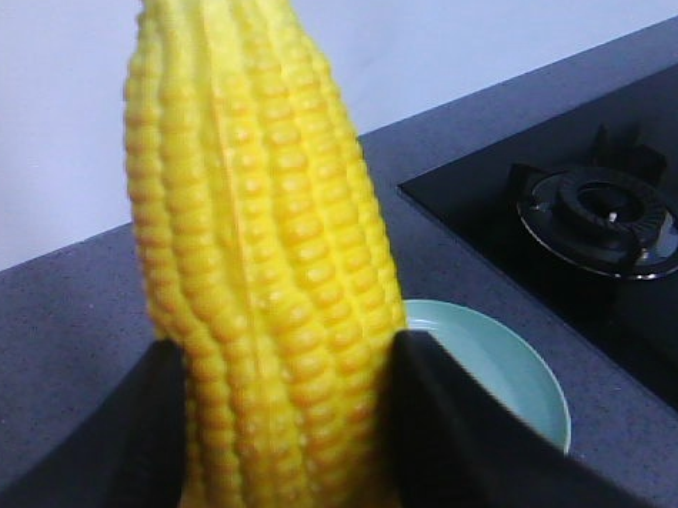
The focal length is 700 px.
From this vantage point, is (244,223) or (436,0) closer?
(244,223)

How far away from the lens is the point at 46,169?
1.930 ft

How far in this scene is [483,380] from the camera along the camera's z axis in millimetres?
589

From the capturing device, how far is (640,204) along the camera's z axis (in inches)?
28.56

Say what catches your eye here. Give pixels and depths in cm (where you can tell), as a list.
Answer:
- round gas burner (601, 219): 70.5 cm
- black glass hob (615, 280)

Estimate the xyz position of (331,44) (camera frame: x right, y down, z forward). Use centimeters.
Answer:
(-0.7, -21.7, 71.7)

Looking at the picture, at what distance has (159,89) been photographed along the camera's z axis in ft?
0.35

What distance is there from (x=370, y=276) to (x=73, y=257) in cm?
58.4

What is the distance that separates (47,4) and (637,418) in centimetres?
56.1

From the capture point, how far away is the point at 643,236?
70.4cm

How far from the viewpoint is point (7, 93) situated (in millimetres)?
528

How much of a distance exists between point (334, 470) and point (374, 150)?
71.4 centimetres

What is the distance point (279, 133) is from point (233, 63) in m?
0.01

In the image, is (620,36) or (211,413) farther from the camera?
(620,36)

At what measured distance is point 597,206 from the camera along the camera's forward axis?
2.400 feet

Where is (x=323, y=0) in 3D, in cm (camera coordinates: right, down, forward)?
(-1.5, -24.9, 67.5)

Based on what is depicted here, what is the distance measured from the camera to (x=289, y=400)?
110 mm

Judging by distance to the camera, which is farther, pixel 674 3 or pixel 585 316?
pixel 674 3
